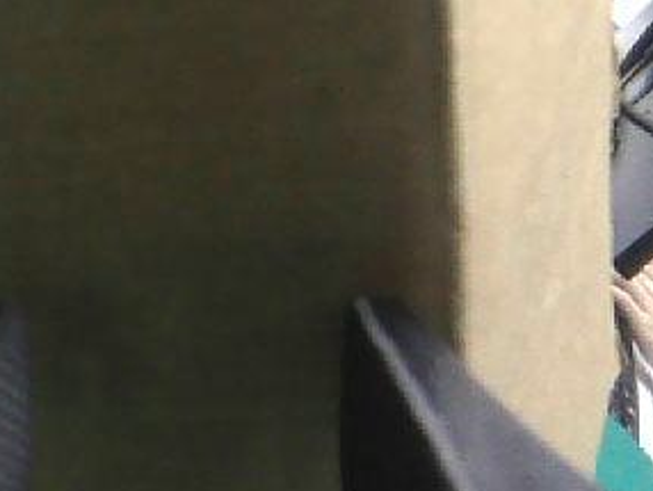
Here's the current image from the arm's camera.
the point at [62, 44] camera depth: 10.6 centimeters
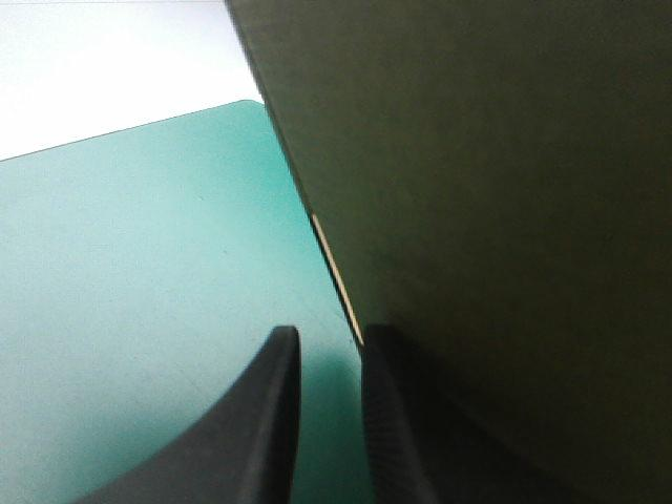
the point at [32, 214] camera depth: 50.5 centimeters
